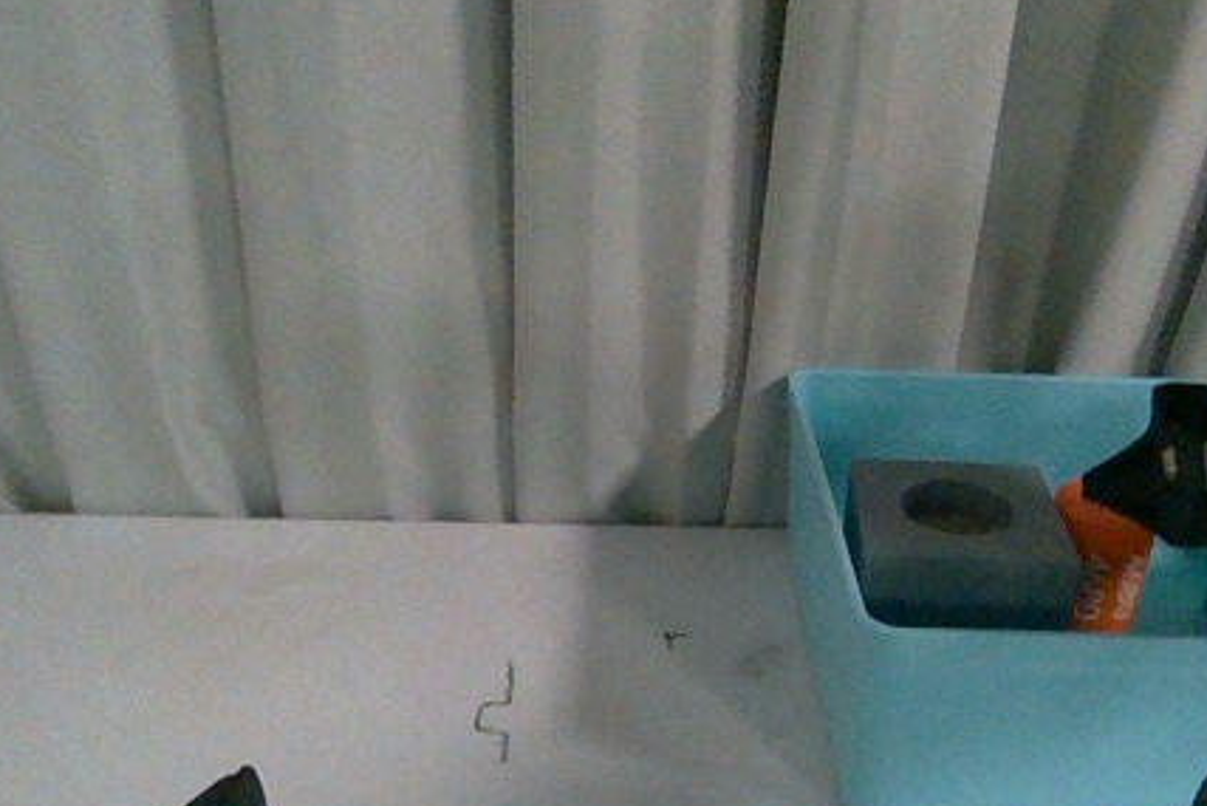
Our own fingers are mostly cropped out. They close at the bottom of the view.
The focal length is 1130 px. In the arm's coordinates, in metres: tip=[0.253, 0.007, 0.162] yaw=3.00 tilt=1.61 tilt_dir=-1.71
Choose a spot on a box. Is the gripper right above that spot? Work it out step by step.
Box: pixel (1058, 742)
Spot straight below the gripper: below the picture
Error right in the picture ≈ 0.171 m
Error up in the picture ≈ 0.262 m
Picture right, in the arm's axes = (cos(yaw), sin(yaw)) = (cos(3.00), sin(3.00)) = (-0.990, 0.141)
Picture up, in the arm's axes = (-sin(yaw), cos(yaw)) = (-0.141, -0.990)
Move = error right × picture right + error up × picture up = 0.171 × (-0.990, 0.141) + 0.262 × (-0.141, -0.990) = (-0.206, -0.235) m
Target = tip + move = (0.253, 0.007) + (-0.206, -0.235) = (0.047, -0.228) m
Length of the move = √((-0.206)² + (-0.235)²) = 0.313 m
Lined up (within 0.02 m)? 0.313 ≥ 0.02, so no
